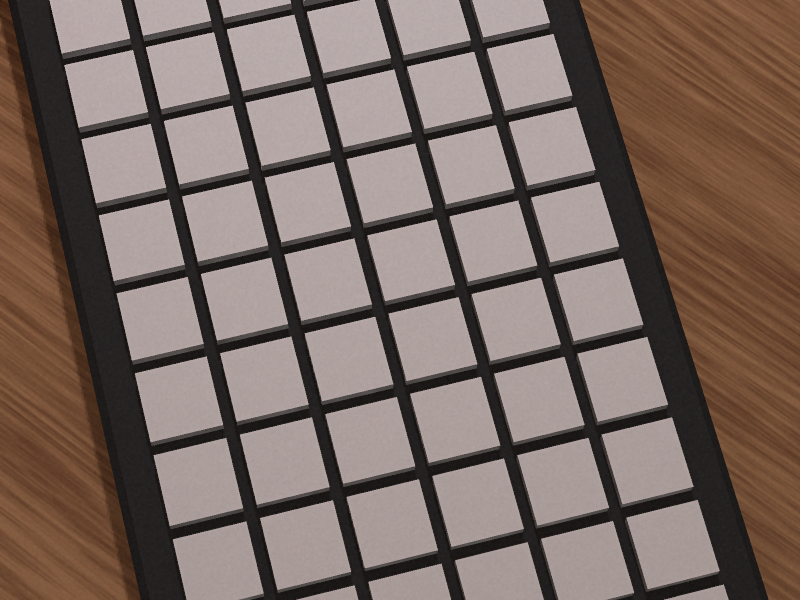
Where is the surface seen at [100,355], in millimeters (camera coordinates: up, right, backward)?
(-12, -66, -478)

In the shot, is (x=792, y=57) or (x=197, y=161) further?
(x=792, y=57)

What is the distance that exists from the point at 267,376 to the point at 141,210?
1.90 inches

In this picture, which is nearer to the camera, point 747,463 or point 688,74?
point 747,463

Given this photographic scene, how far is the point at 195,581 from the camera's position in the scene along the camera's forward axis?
0.459 metres

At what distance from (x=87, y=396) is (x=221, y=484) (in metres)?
0.043

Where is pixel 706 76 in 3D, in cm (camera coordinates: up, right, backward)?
(5.3, 7.3, -52.0)

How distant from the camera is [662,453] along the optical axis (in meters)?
0.471

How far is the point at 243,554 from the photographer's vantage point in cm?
46.2

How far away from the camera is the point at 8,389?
0.490 m

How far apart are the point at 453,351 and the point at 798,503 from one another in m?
0.085

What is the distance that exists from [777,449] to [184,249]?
0.141m

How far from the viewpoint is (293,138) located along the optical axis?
493mm

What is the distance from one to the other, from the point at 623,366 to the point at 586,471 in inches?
1.00

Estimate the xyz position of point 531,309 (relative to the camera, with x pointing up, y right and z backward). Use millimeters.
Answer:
(-2, 29, -481)

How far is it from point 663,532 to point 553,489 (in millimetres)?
25

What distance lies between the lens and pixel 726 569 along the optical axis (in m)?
0.466

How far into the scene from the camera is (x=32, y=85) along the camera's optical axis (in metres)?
0.500

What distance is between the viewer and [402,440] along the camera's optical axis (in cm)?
47.1

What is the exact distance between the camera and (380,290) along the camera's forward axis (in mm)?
485

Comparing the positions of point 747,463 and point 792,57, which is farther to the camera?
point 792,57
